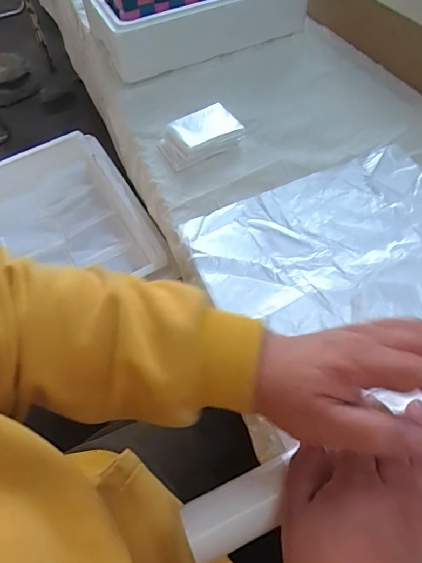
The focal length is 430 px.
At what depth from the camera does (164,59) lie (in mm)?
623

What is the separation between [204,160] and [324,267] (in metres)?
0.21

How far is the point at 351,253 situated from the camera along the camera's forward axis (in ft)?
1.49

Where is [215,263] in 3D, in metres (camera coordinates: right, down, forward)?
(0.005, -0.020, 0.451)

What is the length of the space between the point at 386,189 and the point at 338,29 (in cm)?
32.2

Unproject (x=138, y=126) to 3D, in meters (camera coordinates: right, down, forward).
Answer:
(-0.098, -0.212, 0.561)

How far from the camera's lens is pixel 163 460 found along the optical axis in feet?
1.56

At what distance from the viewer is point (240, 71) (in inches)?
24.72

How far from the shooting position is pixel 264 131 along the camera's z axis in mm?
561

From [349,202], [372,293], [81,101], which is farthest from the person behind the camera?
[81,101]

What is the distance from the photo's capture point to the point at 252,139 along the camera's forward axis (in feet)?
1.81

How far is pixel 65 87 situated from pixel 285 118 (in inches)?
45.73

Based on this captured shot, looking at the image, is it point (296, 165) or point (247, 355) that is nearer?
point (247, 355)

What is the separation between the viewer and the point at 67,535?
25.7cm

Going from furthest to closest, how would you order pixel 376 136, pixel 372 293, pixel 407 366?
1. pixel 376 136
2. pixel 372 293
3. pixel 407 366

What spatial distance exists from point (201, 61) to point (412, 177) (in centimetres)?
36.1

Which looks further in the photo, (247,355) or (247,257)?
(247,257)

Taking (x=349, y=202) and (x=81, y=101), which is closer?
(x=349, y=202)

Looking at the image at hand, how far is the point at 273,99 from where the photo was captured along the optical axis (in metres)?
0.59

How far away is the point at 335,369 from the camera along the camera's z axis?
26.9 cm

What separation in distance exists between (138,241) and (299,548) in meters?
0.41

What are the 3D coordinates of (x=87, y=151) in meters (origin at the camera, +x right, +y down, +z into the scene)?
(-0.200, -0.211, 0.665)

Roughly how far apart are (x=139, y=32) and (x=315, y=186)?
1.120 ft
